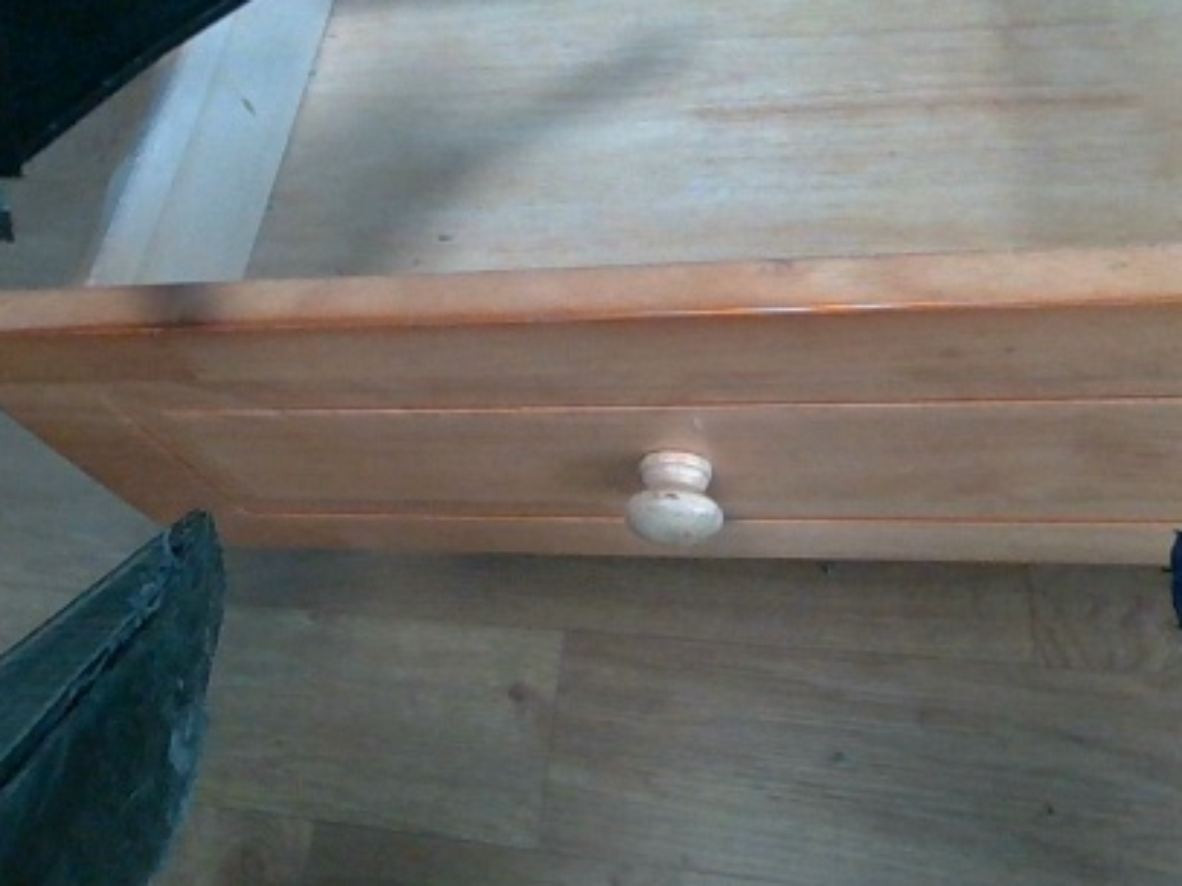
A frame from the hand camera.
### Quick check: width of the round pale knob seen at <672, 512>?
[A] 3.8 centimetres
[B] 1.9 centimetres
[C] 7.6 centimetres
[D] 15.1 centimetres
[B]

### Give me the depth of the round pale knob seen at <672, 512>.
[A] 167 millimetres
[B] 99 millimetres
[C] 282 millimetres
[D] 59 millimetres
[C]

